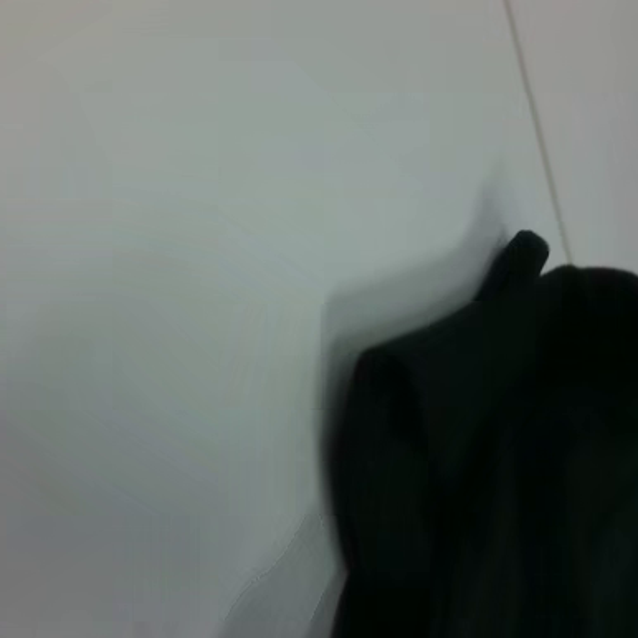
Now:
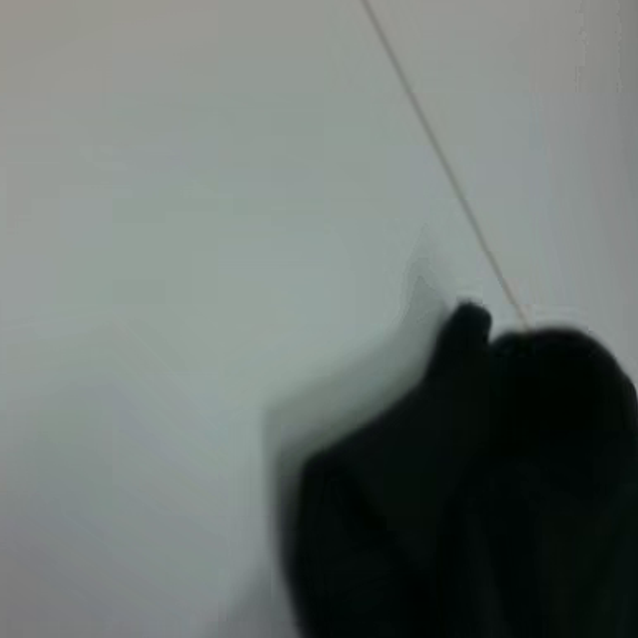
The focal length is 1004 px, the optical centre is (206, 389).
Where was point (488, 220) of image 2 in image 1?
[559, 160]
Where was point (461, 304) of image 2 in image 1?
[523, 234]
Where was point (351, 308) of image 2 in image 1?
[420, 217]
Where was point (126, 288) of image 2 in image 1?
[219, 146]
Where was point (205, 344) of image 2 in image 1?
[283, 221]
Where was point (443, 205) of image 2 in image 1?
[520, 135]
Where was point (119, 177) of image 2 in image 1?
[229, 31]
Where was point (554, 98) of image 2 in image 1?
out of view
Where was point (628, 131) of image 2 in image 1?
out of view
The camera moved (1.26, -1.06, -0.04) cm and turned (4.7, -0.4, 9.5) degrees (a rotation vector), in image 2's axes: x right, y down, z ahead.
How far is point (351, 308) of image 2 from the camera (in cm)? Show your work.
Match in image 1: (420, 217)
Lens distortion: small
Without the rotation = (420, 217) rotated by (-4.7, 0.4, -9.5) degrees = (400, 267)
Parallax in x = 400 − 351 = 49 px
Pixels from centre = 400 − 206 = 194 px
Depth = (focal length × move right − pixels from centre × move ahead) ÷ parallax = (1004 × 1.26 − 194 × (-0.04)) ÷ 49 = (1265.04 − (-7.76)) ÷ 49 = 1272.8 ÷ 49 = 26.0 cm
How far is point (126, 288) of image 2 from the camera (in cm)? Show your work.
Match in image 1: (219, 146)
Lens distortion: small
Without the rotation = (219, 146) rotated by (-4.7, 0.4, -9.5) degrees = (193, 232)
Parallax in x = 193 − 126 = 67 px
Pixels from centre = 193 − 206 = -13 px
Depth = (focal length × move right − pixels from centre × move ahead) ÷ parallax = (1004 × 1.26 − (-13) × (-0.04)) ÷ 67 = (1265.04 − 0.52) ÷ 67 = 1264.52 ÷ 67 = 18.9 cm
